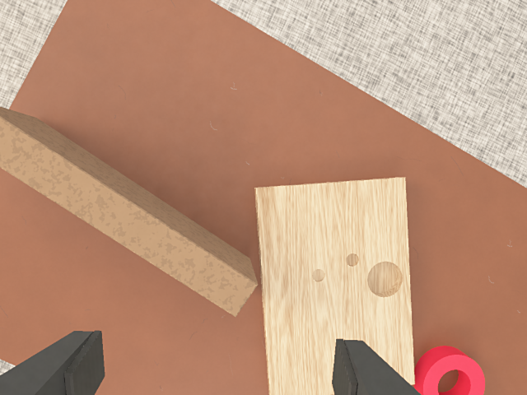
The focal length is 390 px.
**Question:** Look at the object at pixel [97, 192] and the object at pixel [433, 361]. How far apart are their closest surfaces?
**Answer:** ~7.5 inches.

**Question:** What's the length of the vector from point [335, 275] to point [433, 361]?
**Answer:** ~4.8 inches.

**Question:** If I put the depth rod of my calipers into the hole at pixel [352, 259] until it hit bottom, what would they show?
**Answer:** ~0.2 inches.

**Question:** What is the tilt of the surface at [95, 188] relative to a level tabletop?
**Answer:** ~0 degrees.

